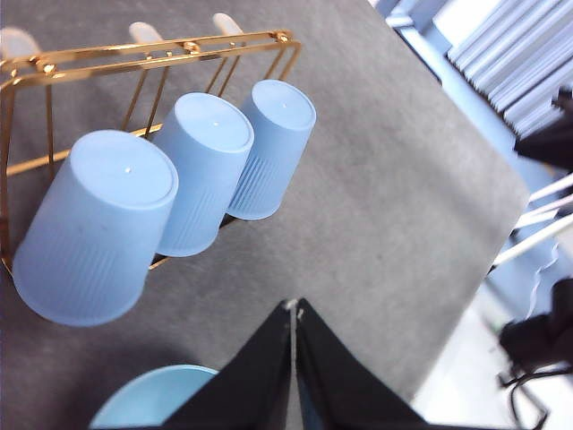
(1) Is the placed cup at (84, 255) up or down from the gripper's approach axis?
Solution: Down.
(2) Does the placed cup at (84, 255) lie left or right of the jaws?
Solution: left
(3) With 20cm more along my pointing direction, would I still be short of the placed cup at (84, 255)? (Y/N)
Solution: N.
